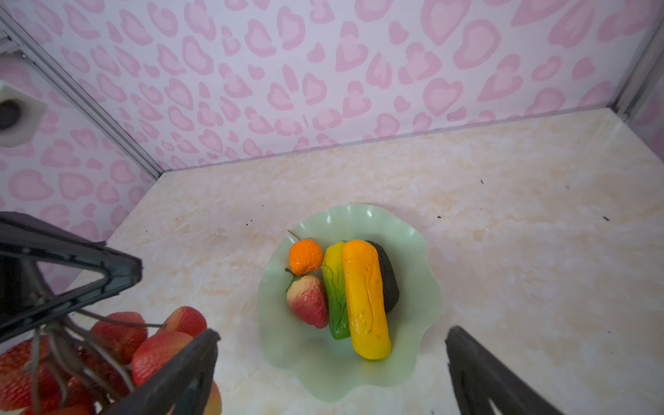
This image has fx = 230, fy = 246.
Operator: Tell me which of the spot at pixel (x=553, y=137) and the spot at pixel (x=418, y=126) is more distant from the lens.
Robot: The spot at pixel (x=418, y=126), by depth.
Operator: How far does the camera sit from the spot at pixel (x=600, y=236)?
Robot: The depth is 289 millimeters.
Operator: How far do you reckon the spot at pixel (x=553, y=80) is from the spot at pixel (x=418, y=126)?
Robot: About 235 millimeters apart.
Operator: Which is closer: the spot at pixel (x=553, y=80), the spot at pixel (x=83, y=208)?
Robot: It's the spot at pixel (x=553, y=80).
Operator: Straight-line distance, the spot at pixel (x=600, y=236) to the spot at pixel (x=267, y=145)?
Robot: roughly 659 millimeters
